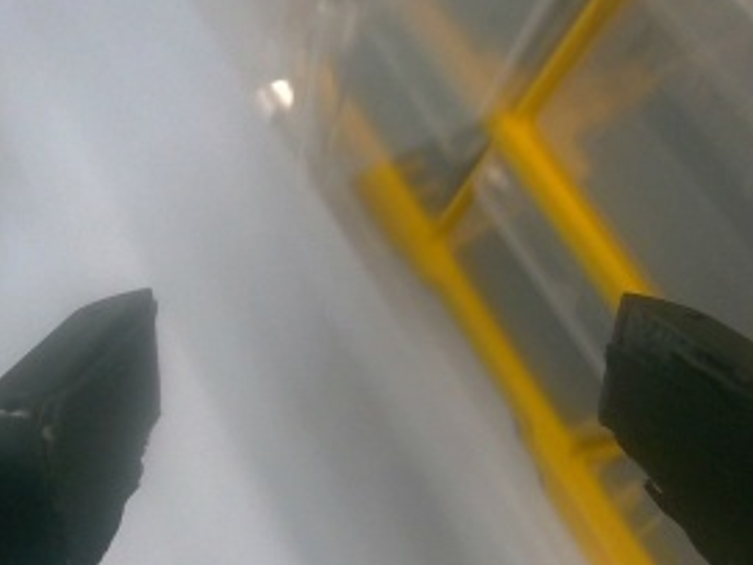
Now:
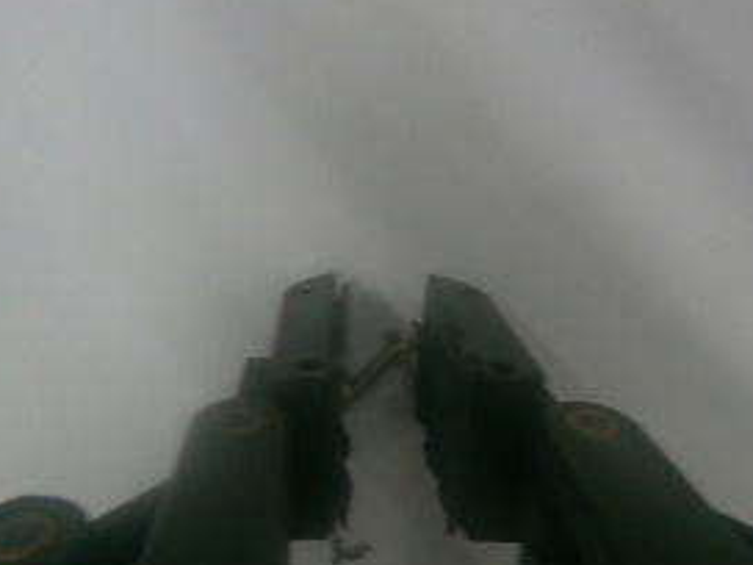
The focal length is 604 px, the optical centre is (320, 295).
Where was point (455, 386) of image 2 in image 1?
on the gripper
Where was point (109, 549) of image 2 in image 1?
on the gripper
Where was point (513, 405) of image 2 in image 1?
on the gripper
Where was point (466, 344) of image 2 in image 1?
on the gripper
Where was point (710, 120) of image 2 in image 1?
out of view
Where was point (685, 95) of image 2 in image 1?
out of view
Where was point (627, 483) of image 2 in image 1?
on the gripper
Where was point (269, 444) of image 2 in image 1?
on the gripper
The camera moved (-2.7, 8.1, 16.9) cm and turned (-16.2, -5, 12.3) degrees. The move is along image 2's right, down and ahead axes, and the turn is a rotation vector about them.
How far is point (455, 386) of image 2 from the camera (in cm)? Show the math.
Same point in image 1: it moves with the camera, so can't triangulate
Estimated depth ≈ 7.5 cm
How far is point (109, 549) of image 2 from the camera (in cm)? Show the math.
Same point in image 1: it moves with the camera, so can't triangulate
Estimated depth ≈ 5.9 cm
